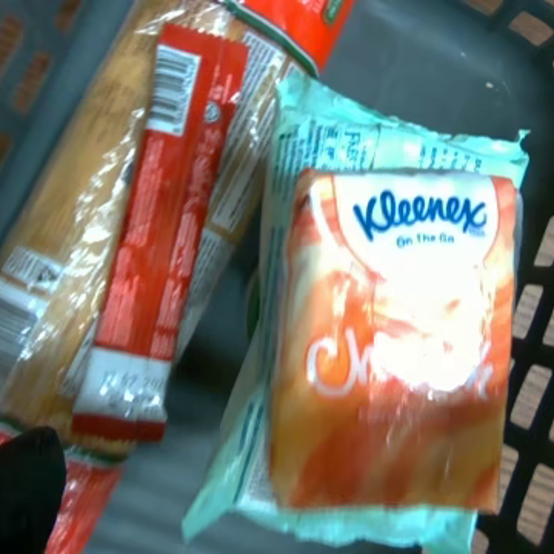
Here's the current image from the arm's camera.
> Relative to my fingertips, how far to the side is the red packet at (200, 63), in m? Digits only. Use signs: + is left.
0.045
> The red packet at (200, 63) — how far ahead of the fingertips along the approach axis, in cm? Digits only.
13.6
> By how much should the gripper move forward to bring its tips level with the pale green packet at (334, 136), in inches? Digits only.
2.5
